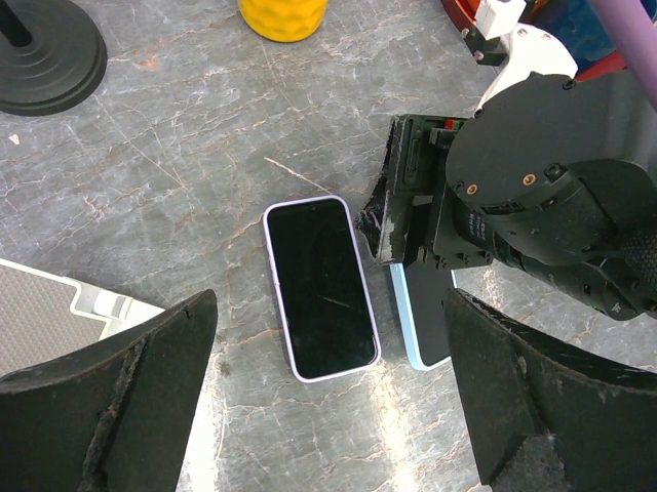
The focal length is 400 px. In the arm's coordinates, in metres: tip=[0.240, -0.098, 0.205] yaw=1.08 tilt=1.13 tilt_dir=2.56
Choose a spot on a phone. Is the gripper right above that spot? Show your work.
Phone: pixel (324, 306)
Where the gripper would land: (288, 324)
Error right in the image ~ 0.030 m
Error up in the image ~ 0.015 m
Image right, in the arm's axes = (cos(yaw), sin(yaw)) = (cos(1.08), sin(1.08)) = (0.471, 0.882)
Image up, in the arm's axes = (-sin(yaw), cos(yaw)) = (-0.882, 0.471)
Move = error right * image right + error up * image up = 0.030 * (0.471, 0.882) + 0.015 * (-0.882, 0.471) = (0.001, 0.034) m
Goal = tip + move = (0.240, -0.098) + (0.001, 0.034) = (0.241, -0.064) m
Distance to move = sqrt(0.001**2 + 0.034**2) = 0.034 m
Lined up (within 0.02 m)? 0.034 >= 0.02, so no
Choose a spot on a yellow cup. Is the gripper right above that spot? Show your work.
Yellow cup: pixel (285, 21)
Where the gripper would land: (288, 324)
Error right in the image ~ -0.010 m
Error up in the image ~ 0.265 m
Image right, in the arm's axes = (cos(yaw), sin(yaw)) = (cos(1.08), sin(1.08)) = (0.471, 0.882)
Image up, in the arm's axes = (-sin(yaw), cos(yaw)) = (-0.882, 0.471)
Move = error right * image right + error up * image up = -0.010 * (0.471, 0.882) + 0.265 * (-0.882, 0.471) = (-0.238, 0.116) m
Goal = tip + move = (0.240, -0.098) + (-0.238, 0.116) = (0.002, 0.018) m
Distance to move = sqrt((-0.238)**2 + 0.116**2) = 0.265 m
Lined up (within 0.02 m)? 0.265 >= 0.02, so no
